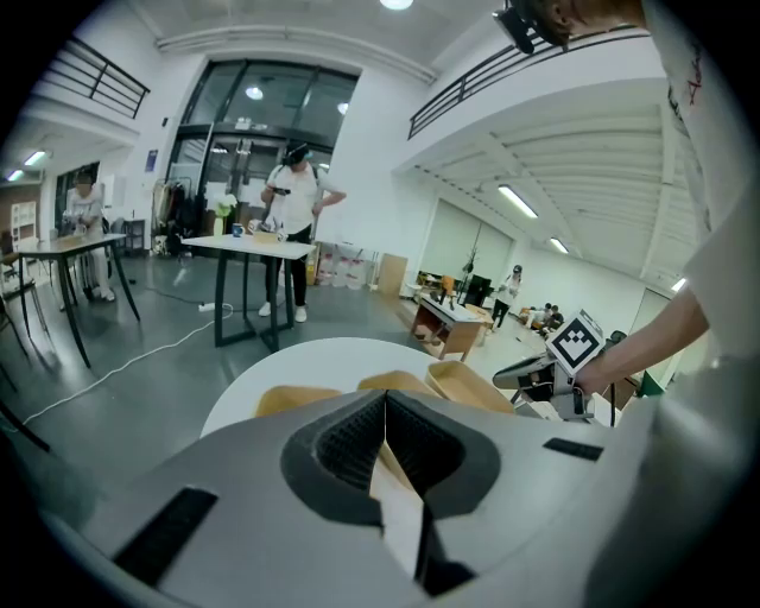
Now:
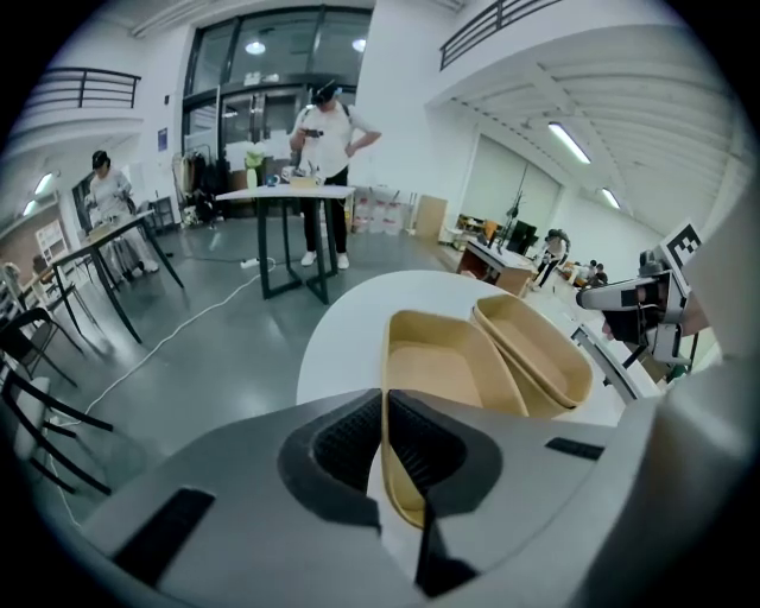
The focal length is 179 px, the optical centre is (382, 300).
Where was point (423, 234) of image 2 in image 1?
[384, 289]
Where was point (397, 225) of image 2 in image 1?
[359, 280]
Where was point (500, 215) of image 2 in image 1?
[457, 271]
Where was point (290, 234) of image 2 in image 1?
[249, 283]
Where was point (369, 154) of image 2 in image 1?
[338, 212]
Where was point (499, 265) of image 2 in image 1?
[450, 320]
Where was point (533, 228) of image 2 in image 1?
[488, 280]
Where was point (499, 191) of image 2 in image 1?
[455, 249]
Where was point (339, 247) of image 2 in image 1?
[297, 300]
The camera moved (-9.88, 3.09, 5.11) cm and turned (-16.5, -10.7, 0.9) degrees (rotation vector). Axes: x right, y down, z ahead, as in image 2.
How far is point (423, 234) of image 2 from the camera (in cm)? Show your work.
In image 1: (384, 289)
Lens distortion: small
Corrected for the turn = (384, 289) rotated by (16.5, 10.7, -0.9) degrees = (419, 234)
Disparity in x = 419 - 423 = -4 px, too small to triangulate
Depth by eye ~ 356.1 cm
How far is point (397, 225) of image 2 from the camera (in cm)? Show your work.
In image 1: (359, 280)
Lens distortion: small
Corrected for the turn = (359, 280) rotated by (16.5, 10.7, -0.9) degrees = (392, 225)
Disparity in x = 392 - 397 = -5 px, too small to triangulate
Depth by eye ~ 289.5 cm
